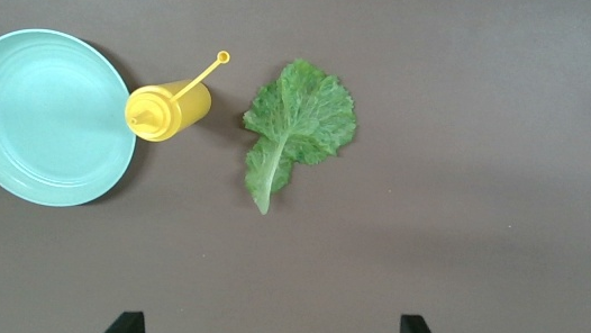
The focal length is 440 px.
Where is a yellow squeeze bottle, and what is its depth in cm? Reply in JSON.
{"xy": [158, 110], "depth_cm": 35.3}
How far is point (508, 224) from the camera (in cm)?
53.1
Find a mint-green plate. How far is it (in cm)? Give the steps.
Position in the image: (46, 131)
Endpoints: (46, 30), (46, 204)
Span in pixels = 204 - 30 = 174 px
Physical span ≈ 19.7 cm
Depth = focal length * physical span / span in pixels = 440 * 19.7 / 174 = 49.8 cm
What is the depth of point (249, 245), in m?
0.542
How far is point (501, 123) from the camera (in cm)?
50.3
